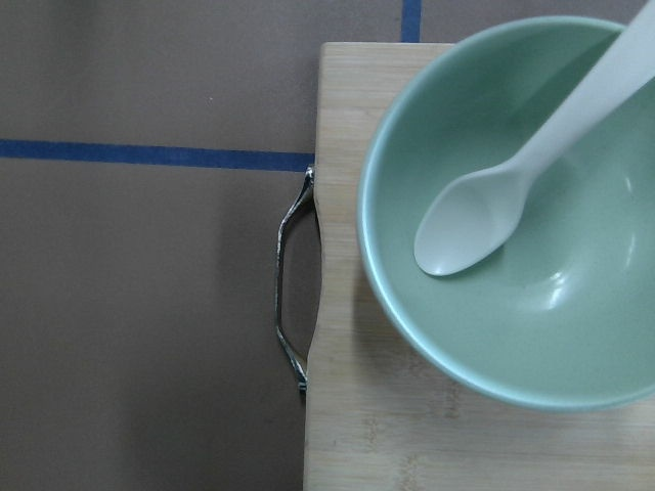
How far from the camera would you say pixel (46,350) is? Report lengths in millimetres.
Approximately 256 mm.
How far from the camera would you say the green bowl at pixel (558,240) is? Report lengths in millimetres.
Approximately 211 mm.
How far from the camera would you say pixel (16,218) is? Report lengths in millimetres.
Approximately 259 mm.
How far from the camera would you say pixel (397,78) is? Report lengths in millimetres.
Approximately 238 mm.
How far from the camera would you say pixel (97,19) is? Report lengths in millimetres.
Approximately 261 mm.
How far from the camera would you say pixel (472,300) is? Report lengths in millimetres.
Approximately 207 mm.
